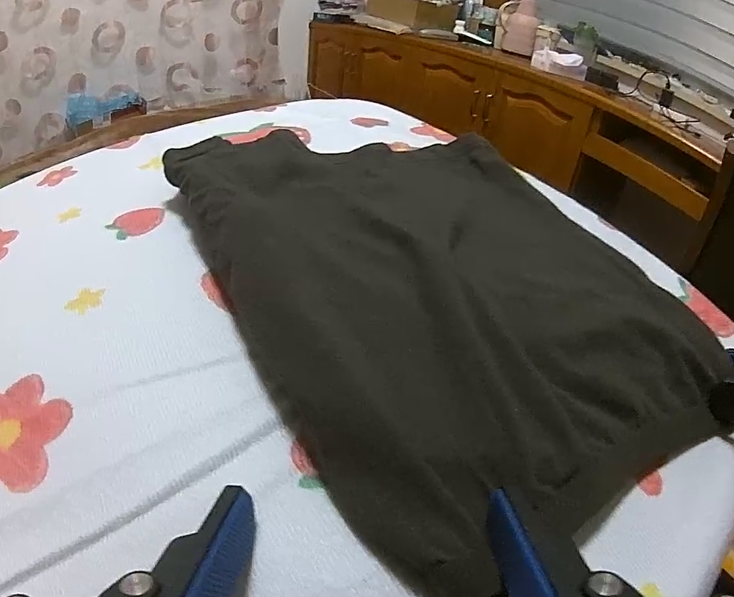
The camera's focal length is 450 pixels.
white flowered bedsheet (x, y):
(37, 346)
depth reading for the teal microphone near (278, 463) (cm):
Teal microphone not found.
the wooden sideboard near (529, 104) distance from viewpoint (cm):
121.4
